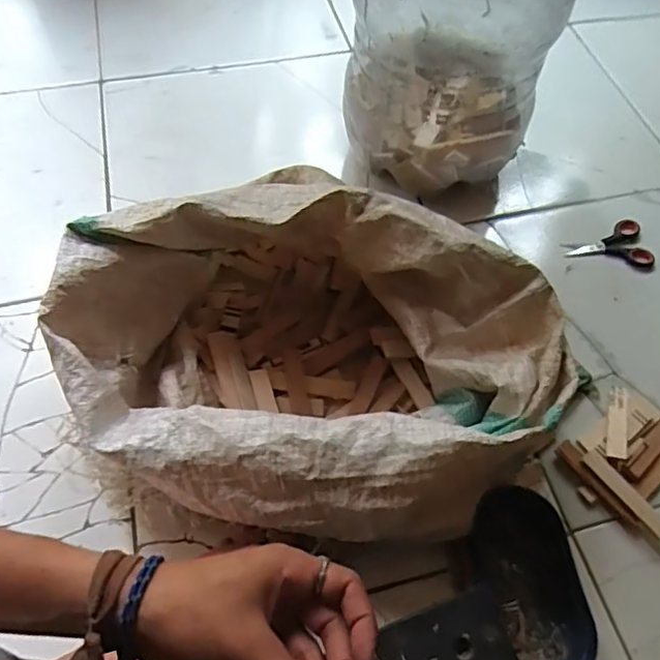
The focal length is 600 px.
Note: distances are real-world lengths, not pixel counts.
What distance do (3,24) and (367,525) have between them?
37.15 inches

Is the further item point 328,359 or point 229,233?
point 328,359

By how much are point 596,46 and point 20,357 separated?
947 mm

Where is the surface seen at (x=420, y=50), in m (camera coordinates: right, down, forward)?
(0.094, -0.289, 0.606)

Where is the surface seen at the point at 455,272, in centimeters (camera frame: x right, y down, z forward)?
(11.7, -5.3, 54.6)

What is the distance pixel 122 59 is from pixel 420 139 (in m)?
0.542

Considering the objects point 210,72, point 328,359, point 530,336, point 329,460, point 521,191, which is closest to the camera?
point 329,460

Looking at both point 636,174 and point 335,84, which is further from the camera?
point 335,84

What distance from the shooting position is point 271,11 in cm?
105.2

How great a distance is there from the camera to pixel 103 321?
1.835 ft

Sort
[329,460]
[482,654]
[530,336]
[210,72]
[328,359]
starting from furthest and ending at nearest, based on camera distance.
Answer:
1. [210,72]
2. [328,359]
3. [530,336]
4. [329,460]
5. [482,654]

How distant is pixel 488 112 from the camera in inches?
28.18

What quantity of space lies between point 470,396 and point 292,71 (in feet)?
2.158

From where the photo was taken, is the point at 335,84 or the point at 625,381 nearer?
the point at 625,381

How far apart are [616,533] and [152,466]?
1.432 feet

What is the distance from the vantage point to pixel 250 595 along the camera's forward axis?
33.3cm

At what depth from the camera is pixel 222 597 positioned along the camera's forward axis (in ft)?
1.090

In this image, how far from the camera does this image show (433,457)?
46.0 cm

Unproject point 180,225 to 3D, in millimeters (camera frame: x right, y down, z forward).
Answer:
(-136, -96, 550)

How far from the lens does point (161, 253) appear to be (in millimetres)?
583

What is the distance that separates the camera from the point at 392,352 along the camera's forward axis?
2.060ft

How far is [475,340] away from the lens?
56.4 centimetres

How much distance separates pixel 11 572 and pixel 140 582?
6.9 centimetres
